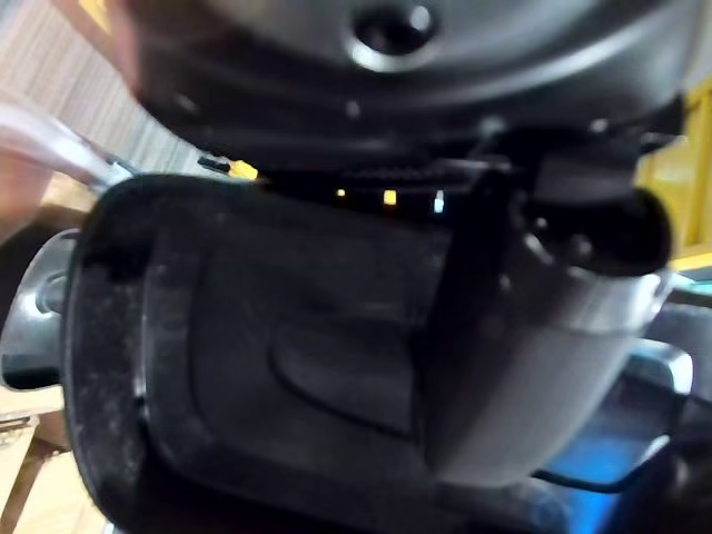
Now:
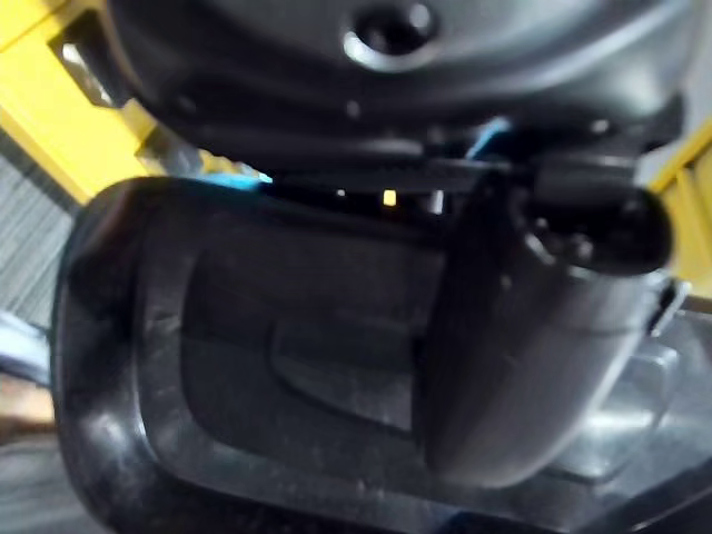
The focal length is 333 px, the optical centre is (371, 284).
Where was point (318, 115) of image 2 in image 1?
on the gripper
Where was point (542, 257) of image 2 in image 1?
on the gripper
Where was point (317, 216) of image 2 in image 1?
moved
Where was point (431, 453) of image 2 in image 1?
on the gripper
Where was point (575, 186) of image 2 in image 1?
on the gripper
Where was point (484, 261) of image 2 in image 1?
on the gripper
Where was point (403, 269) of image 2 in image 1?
moved
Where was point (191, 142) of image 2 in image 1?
on the gripper
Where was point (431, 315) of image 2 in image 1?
on the gripper
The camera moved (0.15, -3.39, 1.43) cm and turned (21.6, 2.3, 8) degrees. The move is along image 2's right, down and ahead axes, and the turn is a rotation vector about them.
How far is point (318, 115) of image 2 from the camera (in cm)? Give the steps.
In image 1: it moves with the camera, so can't triangulate
Depth by eye ≈ 5.2 cm
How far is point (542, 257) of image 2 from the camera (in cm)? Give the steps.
In image 1: it moves with the camera, so can't triangulate
Depth by eye ≈ 5.5 cm
